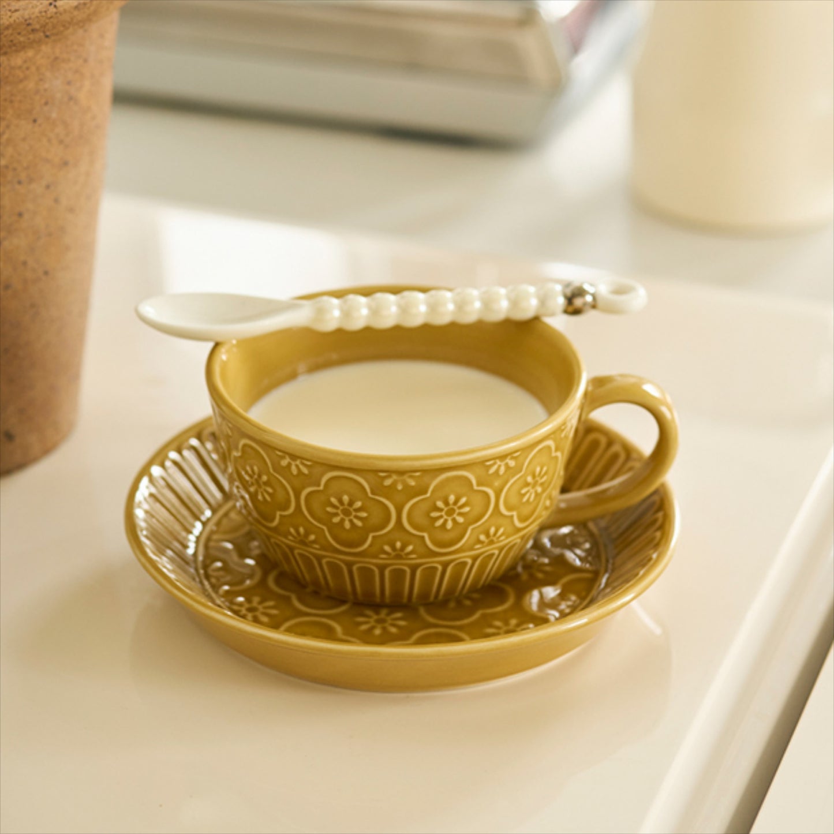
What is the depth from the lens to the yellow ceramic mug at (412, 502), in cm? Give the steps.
Edges: (223, 461), (679, 443)
Physical span parallel to the image plane ≈ 12.3 cm
Apparent span = √((679 − 223)² + (461 − 443)²) = 456 px
Focal length ≈ 3690 px
Depth = focal length × physical span ÷ apparent span = 3690 × 12.3 ÷ 456 = 99.5 cm
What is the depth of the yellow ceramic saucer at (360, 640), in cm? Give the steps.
Edges: (124, 526), (679, 526)
Physical span parallel to the image plane ≈ 15.2 cm
Apparent span = 679 − 124 = 555 px
Depth = focal length × physical span ÷ apparent span = 3690 × 15.2 ÷ 555 = 101.1 cm
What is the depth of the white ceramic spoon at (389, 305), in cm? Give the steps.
Edges: (138, 318), (645, 302)
Physical span parallel to the image plane ≈ 14.1 cm
Apparent span = √((645 − 138)² + (318 − 302)²) = 507 px
Depth = focal length × physical span ÷ apparent span = 3690 × 14.1 ÷ 507 = 102.6 cm
